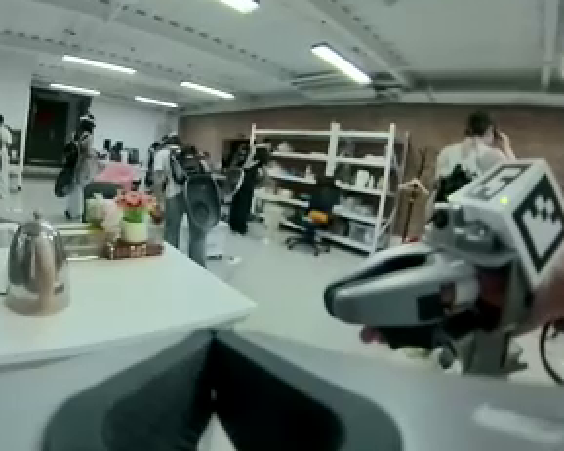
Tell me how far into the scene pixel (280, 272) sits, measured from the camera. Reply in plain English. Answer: Roughly 3.45 m.
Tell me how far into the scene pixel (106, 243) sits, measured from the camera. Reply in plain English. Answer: Roughly 0.90 m.
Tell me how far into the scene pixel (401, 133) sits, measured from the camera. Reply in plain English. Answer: Roughly 4.55 m.
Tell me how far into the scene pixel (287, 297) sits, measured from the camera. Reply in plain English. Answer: Roughly 2.83 m.
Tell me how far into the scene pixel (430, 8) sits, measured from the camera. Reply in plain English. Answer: Roughly 2.45 m.
